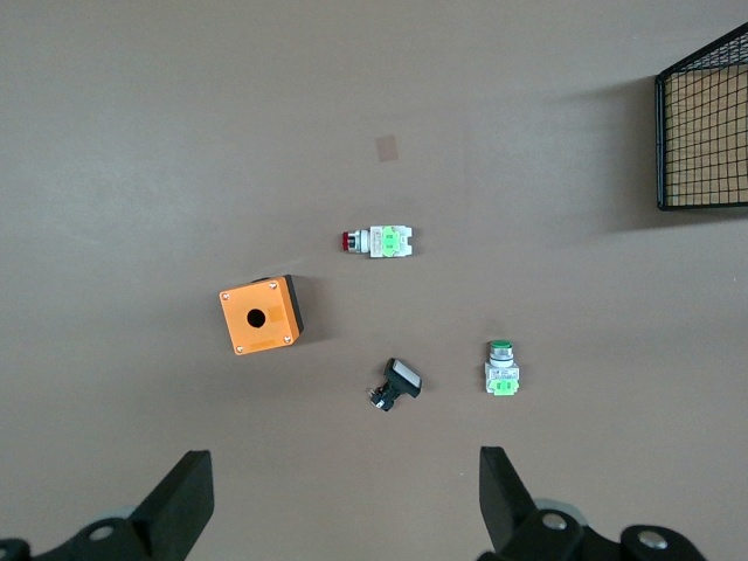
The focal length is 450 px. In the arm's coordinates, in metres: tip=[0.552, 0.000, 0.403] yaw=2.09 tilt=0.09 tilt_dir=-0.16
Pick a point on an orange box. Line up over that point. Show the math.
Orange box: pixel (261, 310)
Going straight down, the gripper lands at: (387, 284)
Gap right in the picture: about -0.144 m
Gap up in the picture: about -0.019 m
Picture right, in the arm's axes = (cos(yaw), sin(yaw)) = (cos(2.09), sin(2.09)) = (-0.496, 0.868)
Picture up, in the arm's axes = (-sin(yaw), cos(yaw)) = (-0.868, -0.496)
Move = gap right * picture right + gap up * picture up = -0.144 * (-0.496, 0.868) + (-0.019) * (-0.868, -0.496) = (0.088, -0.116) m
New position = tip + move = (0.552, 0.000) + (0.088, -0.116) = (0.640, -0.116) m
Length of the move = sqrt(0.088^2 + (-0.116)^2) = 0.146 m
Lined up to begin with (within 0.02 m)? 0.146 >= 0.02, so no
